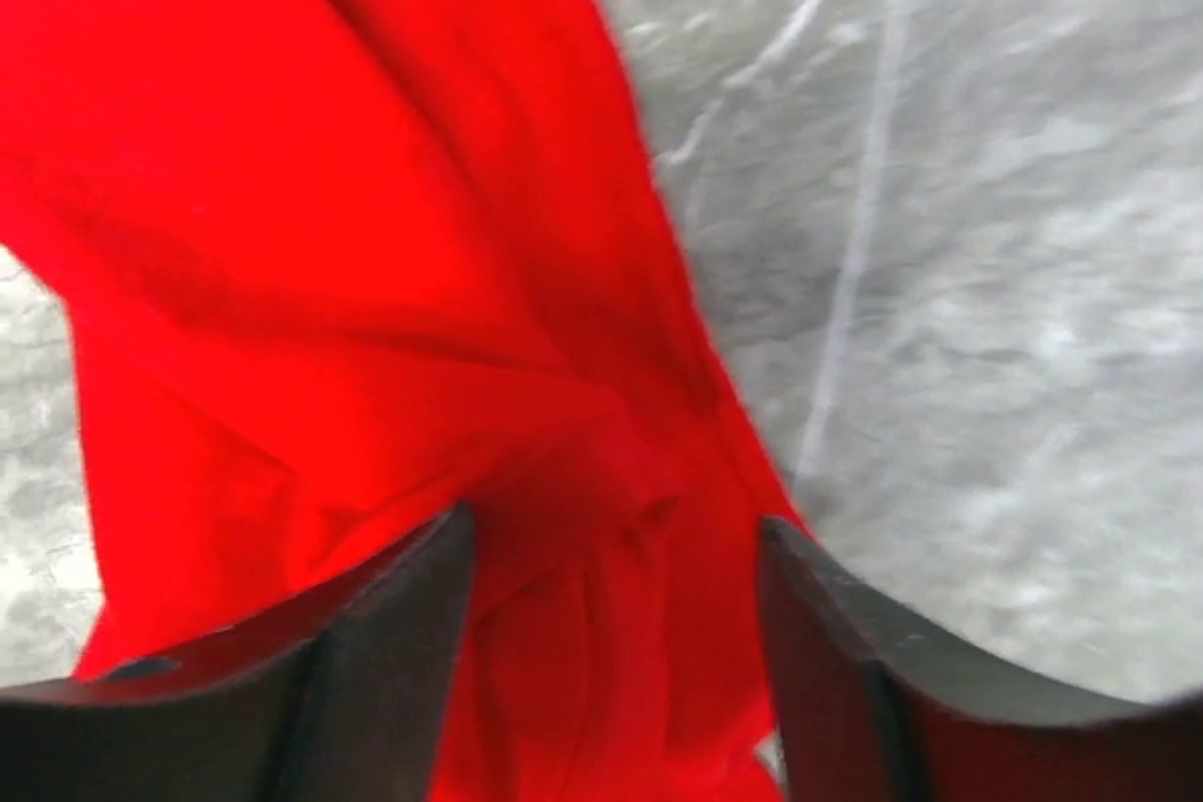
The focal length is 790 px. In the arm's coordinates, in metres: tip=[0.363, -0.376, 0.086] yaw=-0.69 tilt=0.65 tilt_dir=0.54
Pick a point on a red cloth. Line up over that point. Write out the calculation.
Red cloth: pixel (330, 192)
Spot straight below the gripper: (600, 505)
Gap right in the picture ≈ -0.048 m
Gap up in the picture ≈ 0.061 m
Picture right, in the arm's axes = (cos(yaw), sin(yaw)) = (cos(-0.69), sin(-0.69)) = (0.771, -0.637)
Picture up, in the arm's axes = (-sin(yaw), cos(yaw)) = (0.637, 0.771)
Move = gap right × picture right + gap up × picture up = -0.048 × (0.771, -0.637) + 0.061 × (0.637, 0.771) = (0.002, 0.078) m
New position = tip + move = (0.363, -0.376) + (0.002, 0.078) = (0.365, -0.298) m
Length of the move = √(0.002² + 0.078²) = 0.078 m
Already lined up (within 0.02 m)? 0.078 ≥ 0.02, so no
